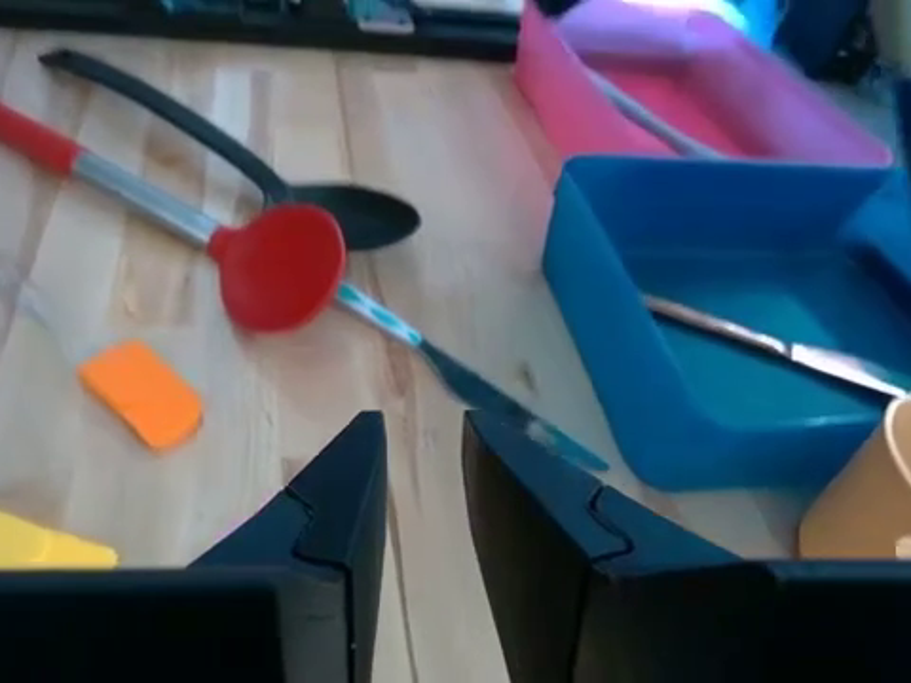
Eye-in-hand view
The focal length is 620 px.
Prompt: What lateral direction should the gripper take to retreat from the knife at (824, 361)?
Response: Left

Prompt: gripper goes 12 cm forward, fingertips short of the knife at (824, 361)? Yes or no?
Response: Yes

